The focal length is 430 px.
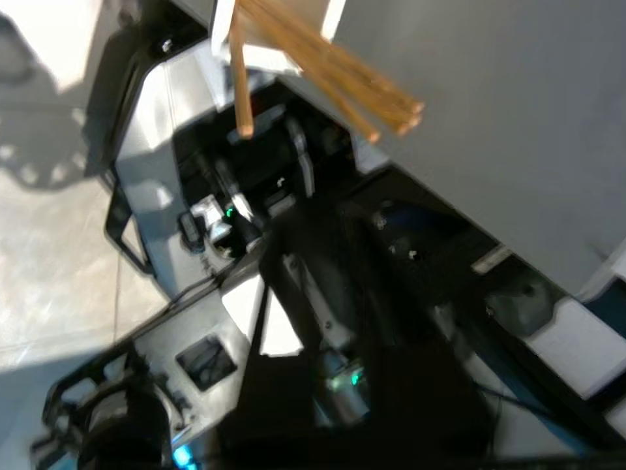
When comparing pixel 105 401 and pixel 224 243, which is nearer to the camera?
pixel 105 401

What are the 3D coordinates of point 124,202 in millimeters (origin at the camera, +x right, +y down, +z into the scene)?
(-304, -52, 663)

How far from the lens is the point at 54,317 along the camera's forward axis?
98.0 centimetres

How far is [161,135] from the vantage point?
61.6cm

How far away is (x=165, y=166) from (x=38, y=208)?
14.52 inches

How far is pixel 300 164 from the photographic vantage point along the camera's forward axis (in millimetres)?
830

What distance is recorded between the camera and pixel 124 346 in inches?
17.82

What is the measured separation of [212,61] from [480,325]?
19.68 inches

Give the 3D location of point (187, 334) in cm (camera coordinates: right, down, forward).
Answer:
(-14.3, 11.3, 47.1)

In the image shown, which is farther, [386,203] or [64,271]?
[64,271]

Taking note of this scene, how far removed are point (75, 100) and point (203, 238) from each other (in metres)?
0.42

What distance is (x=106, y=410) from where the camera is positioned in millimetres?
407

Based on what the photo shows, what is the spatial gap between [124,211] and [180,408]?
343 mm

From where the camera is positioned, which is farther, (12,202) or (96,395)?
(12,202)

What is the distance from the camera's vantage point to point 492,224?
0.23m

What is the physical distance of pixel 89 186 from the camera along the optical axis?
84.2 centimetres

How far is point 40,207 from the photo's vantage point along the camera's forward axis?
2.654 feet
